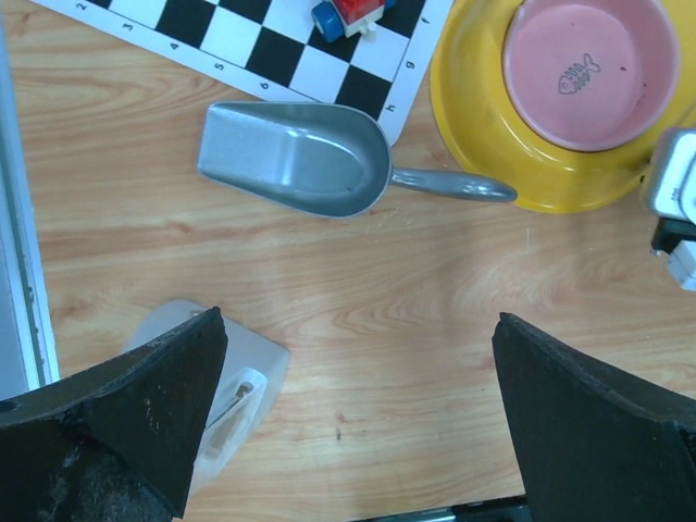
> Which one is closer up, the spot at x=33, y=422 or the spot at x=67, y=123?
spot at x=33, y=422
> Find out if the spot at x=106, y=63 is farther than 70 centimeters from the camera
Return a boolean.
False
> Please give distance of the spot at x=33, y=422 from the spot at x=283, y=387. Use centimeters.
32.5
> Distance of the spot at x=106, y=63 relative to the spot at x=392, y=26, in centimeters?
22.4
